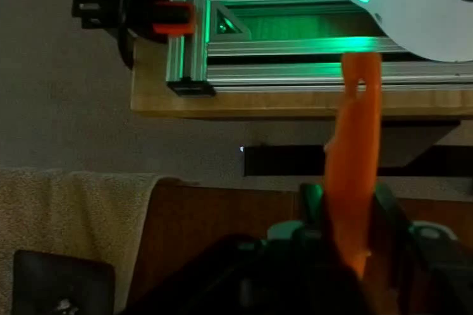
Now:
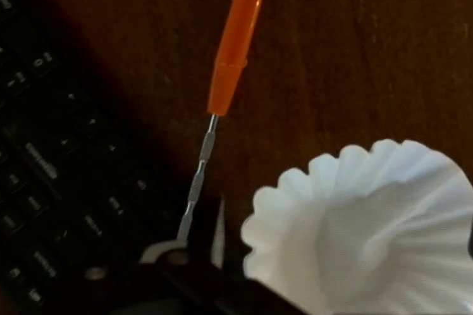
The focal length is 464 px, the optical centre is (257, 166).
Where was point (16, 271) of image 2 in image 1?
out of view
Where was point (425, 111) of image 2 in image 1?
out of view
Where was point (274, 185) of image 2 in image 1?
out of view
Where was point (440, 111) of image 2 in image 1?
out of view
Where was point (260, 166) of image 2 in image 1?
out of view
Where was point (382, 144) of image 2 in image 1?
out of view
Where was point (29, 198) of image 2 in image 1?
out of view
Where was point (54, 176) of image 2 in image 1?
out of view
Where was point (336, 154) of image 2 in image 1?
out of view
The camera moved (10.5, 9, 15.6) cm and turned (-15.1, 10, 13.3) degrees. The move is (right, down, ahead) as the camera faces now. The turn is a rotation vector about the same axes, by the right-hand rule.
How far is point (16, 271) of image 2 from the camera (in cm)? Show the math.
Same point in image 1: out of view, so can't triangulate
Estimated depth ≈ 28.8 cm
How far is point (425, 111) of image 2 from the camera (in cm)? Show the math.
Same point in image 1: out of view, so can't triangulate
Estimated depth ≈ 30.5 cm
